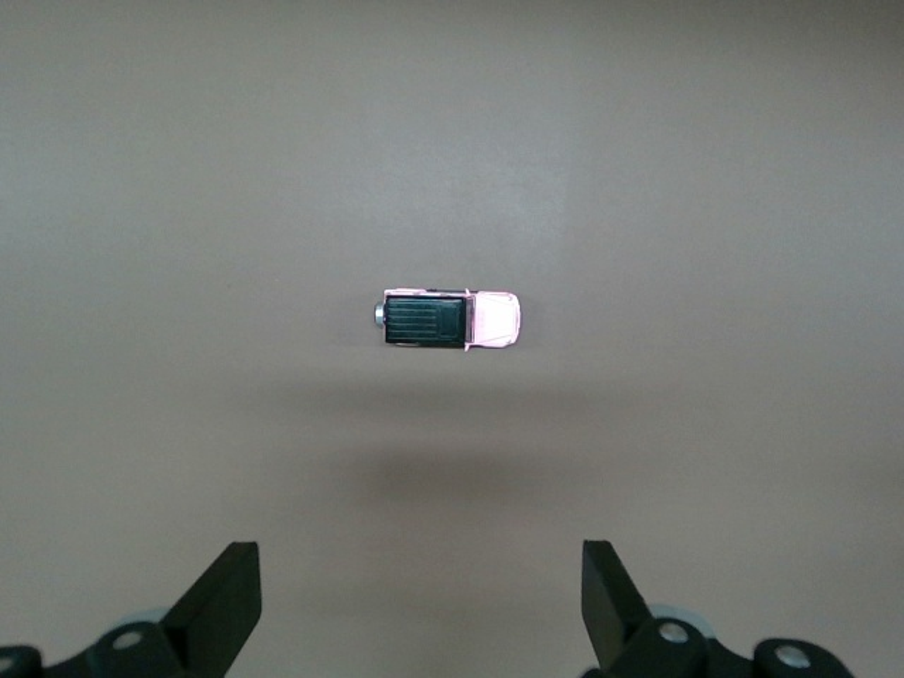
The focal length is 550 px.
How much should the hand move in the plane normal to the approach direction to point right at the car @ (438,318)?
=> Left: 0.6 cm, up: 5.8 cm.
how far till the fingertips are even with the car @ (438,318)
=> 31.9 cm.
